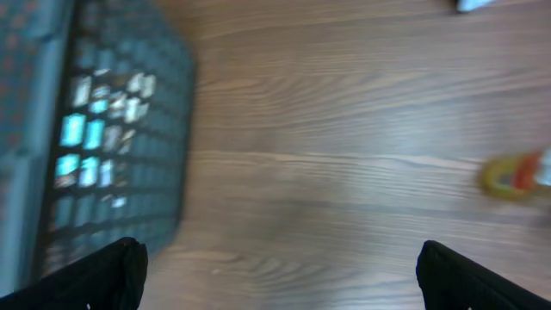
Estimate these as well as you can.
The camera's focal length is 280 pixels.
Please tell me whether the surface at [145, 15] or the surface at [393, 257] is farther from the camera.
surface at [393, 257]
Would you say the surface at [317, 217] lies more than 20 cm from where the camera is?
yes
Which sits in front relative to the camera, the surface at [95, 158] or the surface at [388, 207]?
surface at [95, 158]
Please report the distance between the lens and the surface at [362, 233]. [centimetres] Number only.
39.8
Guess how far the surface at [485, 191] is from the lens. [centimetres] Number only.
36.5
The surface at [388, 207] and the surface at [317, 217]: distance? [centimetres] Number only.
10.2
Can you measure the surface at [362, 233] to the surface at [145, 15]? [centimetres] Number only.
39.6
